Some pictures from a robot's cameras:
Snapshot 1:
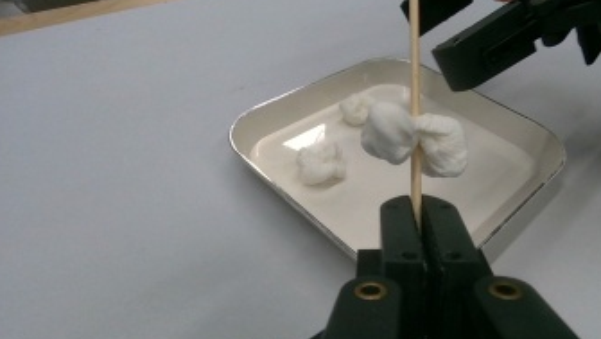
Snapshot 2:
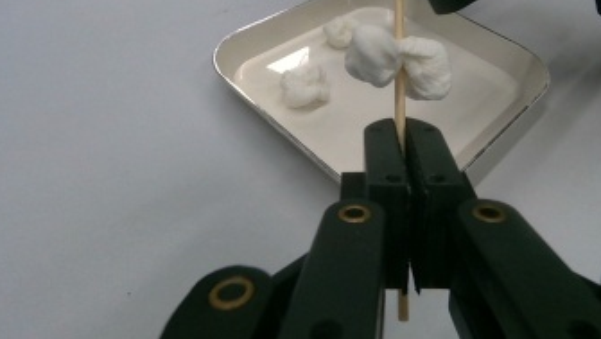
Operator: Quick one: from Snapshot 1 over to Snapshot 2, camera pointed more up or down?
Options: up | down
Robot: down
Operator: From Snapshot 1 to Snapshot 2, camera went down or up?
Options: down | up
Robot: down
